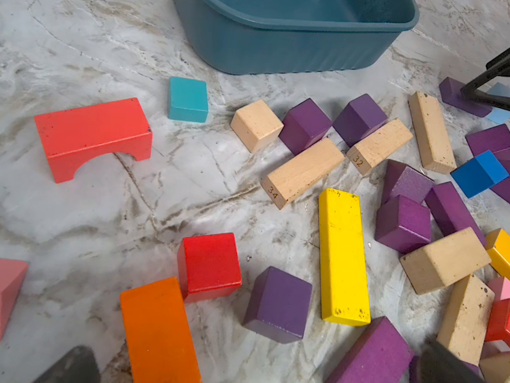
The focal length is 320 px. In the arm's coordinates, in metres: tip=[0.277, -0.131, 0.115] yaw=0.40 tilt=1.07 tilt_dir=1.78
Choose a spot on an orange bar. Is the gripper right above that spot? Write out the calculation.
Orange bar: at (160, 351)
Where the gripper would land: (199, 374)
Gap right in the picture ≈ -0.024 m
Gap up in the picture ≈ 0.008 m
Picture right, in the arm's axes = (cos(yaw), sin(yaw)) = (cos(0.40), sin(0.40)) = (0.921, 0.389)
Picture up, in the arm's axes = (-sin(yaw), cos(yaw)) = (-0.389, 0.921)
Move = gap right · picture right + gap up · picture up = -0.024 · (0.921, 0.389) + 0.008 · (-0.389, 0.921) = (-0.025, -0.002) m
New position = tip + move = (0.277, -0.131) + (-0.025, -0.002) = (0.252, -0.133) m
Length of the move = √((-0.025)² + (-0.002)²) = 0.025 m
Lined up (within 0.02 m)? 0.025 ≥ 0.02, so no
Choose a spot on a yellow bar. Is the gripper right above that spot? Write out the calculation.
Yellow bar: at (343, 254)
Where the gripper would land: (199, 374)
Gap right in the picture ≈ 0.089 m
Gap up in the picture ≈ 0.068 m
Picture right, in the arm's axes = (cos(yaw), sin(yaw)) = (cos(0.40), sin(0.40)) = (0.921, 0.389)
Picture up, in the arm's axes = (-sin(yaw), cos(yaw)) = (-0.389, 0.921)
Move = gap right · picture right + gap up · picture up = 0.089 · (0.921, 0.389) + 0.068 · (-0.389, 0.921) = (0.056, 0.097) m
New position = tip + move = (0.277, -0.131) + (0.056, 0.097) = (0.333, -0.034) m
Length of the move = √(0.056² + 0.097²) = 0.112 m
Lined up (within 0.02 m)? 0.112 ≥ 0.02, so no
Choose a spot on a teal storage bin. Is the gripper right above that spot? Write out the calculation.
Teal storage bin: at (276, 48)
Where the gripper would land: (199, 374)
Gap right in the picture ≈ 0.034 m
Gap up in the picture ≈ 0.214 m
Picture right, in the arm's axes = (cos(yaw), sin(yaw)) = (cos(0.40), sin(0.40)) = (0.921, 0.389)
Picture up, in the arm's axes = (-sin(yaw), cos(yaw)) = (-0.389, 0.921)
Move = gap right · picture right + gap up · picture up = 0.034 · (0.921, 0.389) + 0.214 · (-0.389, 0.921) = (-0.052, 0.210) m
New position = tip + move = (0.277, -0.131) + (-0.052, 0.210) = (0.225, 0.079) m
Length of the move = √((-0.052)² + 0.210²) = 0.216 m
Lined up (within 0.02 m)? 0.216 ≥ 0.02, so no
